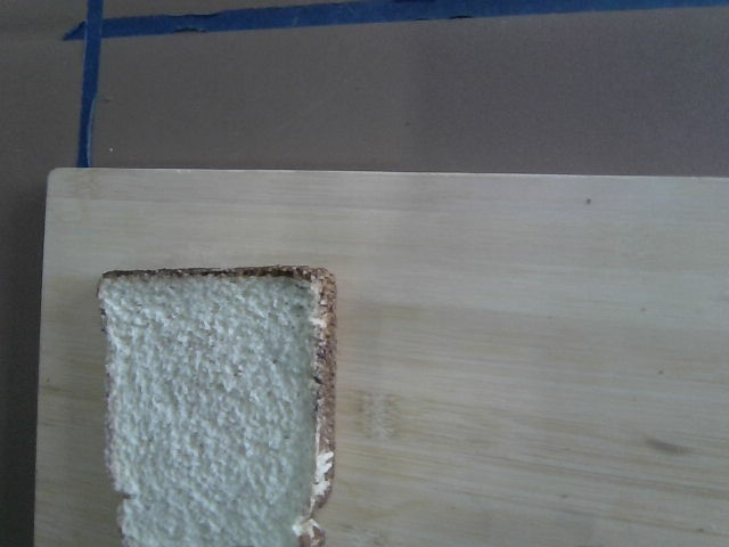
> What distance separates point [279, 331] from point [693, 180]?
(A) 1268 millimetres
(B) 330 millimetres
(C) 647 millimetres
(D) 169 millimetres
(D) 169 millimetres
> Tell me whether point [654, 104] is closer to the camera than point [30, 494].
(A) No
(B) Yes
(B) Yes
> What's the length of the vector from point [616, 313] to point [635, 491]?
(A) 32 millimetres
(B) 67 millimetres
(B) 67 millimetres
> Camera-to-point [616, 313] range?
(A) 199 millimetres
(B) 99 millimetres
(A) 199 millimetres
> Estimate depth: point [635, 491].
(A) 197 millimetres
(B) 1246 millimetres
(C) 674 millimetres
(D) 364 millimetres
(A) 197 millimetres
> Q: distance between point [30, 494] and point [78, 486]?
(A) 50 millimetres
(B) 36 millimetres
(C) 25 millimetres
(A) 50 millimetres
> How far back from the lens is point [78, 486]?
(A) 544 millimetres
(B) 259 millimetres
(B) 259 millimetres
